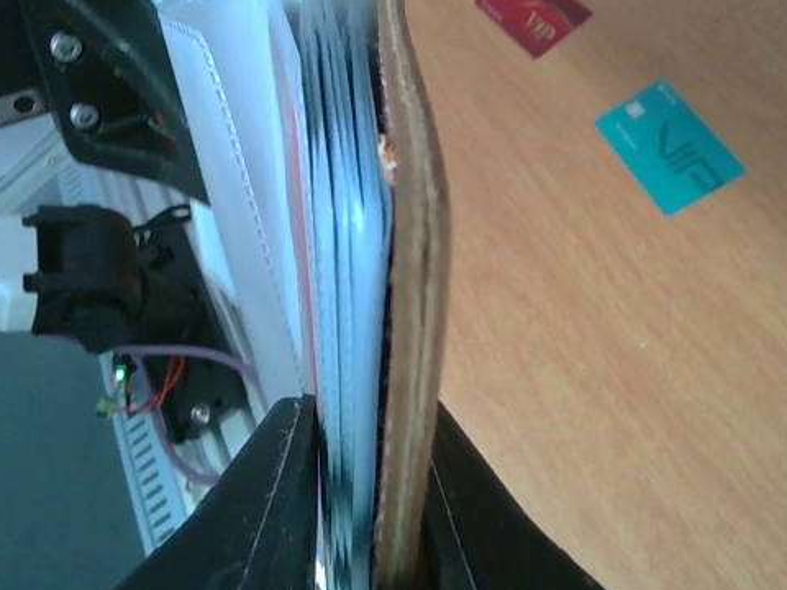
Query: I'm trying to figure out the layout here. Is the teal card at 674,156 on the left or the right of the red card at 528,5 in the photo?
Result: Right.
Query: Would you say the teal card at 674,156 is narrower than 10 centimetres? Yes or no?
Result: Yes.
Query: Toward the red card at 528,5 in the image: is the teal card at 674,156 moved up or down?
Result: Up.
